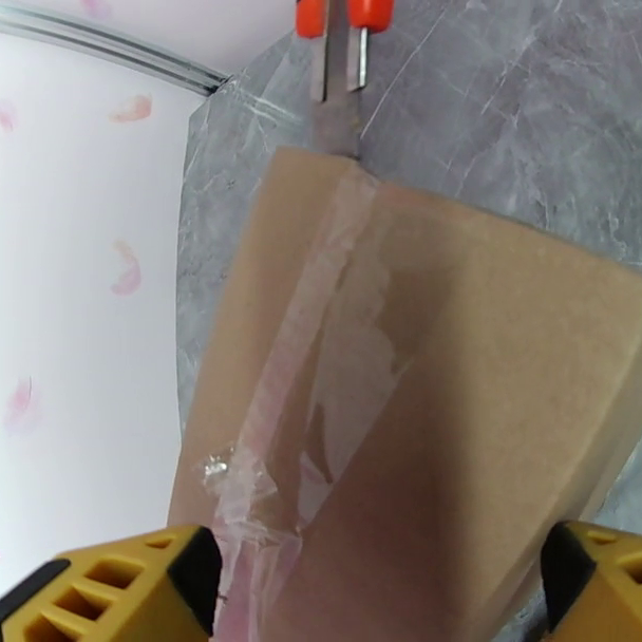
end effector lateral offset to the box at 433,382 - right 0.009 metres
end effector to the box at 433,382 axial - 0.027 metres
